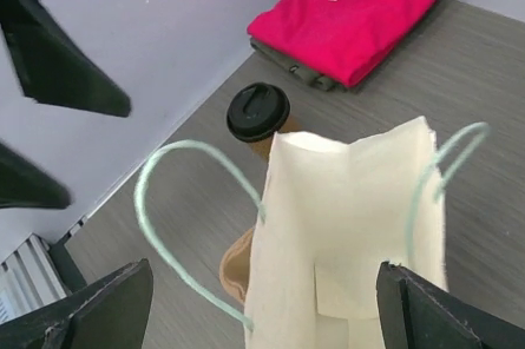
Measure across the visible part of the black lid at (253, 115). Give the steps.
True span ≈ 8.4 cm
Edges: (234, 135), (280, 89)
Span in pixels = √((280 - 234)² + (135 - 89)²) = 65 px
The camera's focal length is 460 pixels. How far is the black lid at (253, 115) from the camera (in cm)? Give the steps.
Distance = focal length × true span / span in pixels = 460 × 8.4 / 65 = 59.4 cm
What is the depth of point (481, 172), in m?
0.55
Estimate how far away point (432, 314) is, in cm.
10.6
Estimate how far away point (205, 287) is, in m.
0.64
